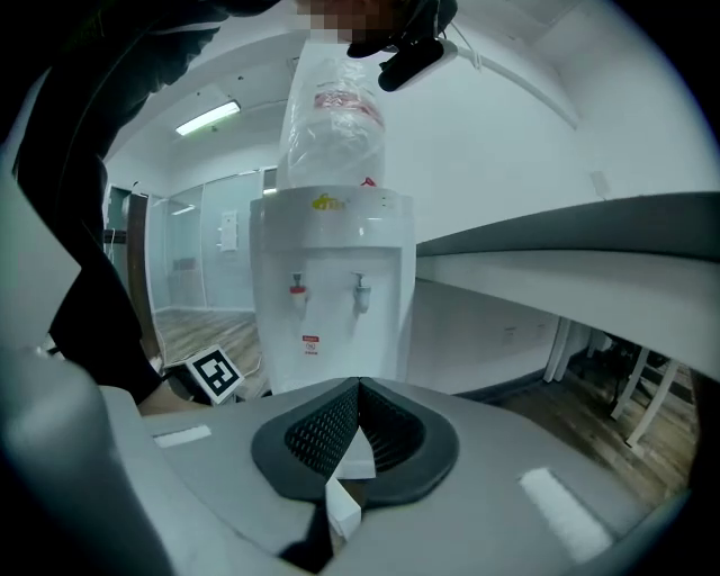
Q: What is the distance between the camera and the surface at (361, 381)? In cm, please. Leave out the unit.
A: 9.8
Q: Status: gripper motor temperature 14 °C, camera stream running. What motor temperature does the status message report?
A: 14 °C
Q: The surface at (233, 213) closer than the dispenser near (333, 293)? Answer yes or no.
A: No
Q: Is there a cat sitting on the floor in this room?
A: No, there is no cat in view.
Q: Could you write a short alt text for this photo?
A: Fisheye view past a dark gripper of a white water dispenser with a plastic-wrapped bottle on top, standing in a white-walled room.
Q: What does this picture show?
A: It shows a white water dispenser with two taps seen over a gripper, with a person's dark-sleeved arm on the left, a long counter on the right and glass partitions in the background.
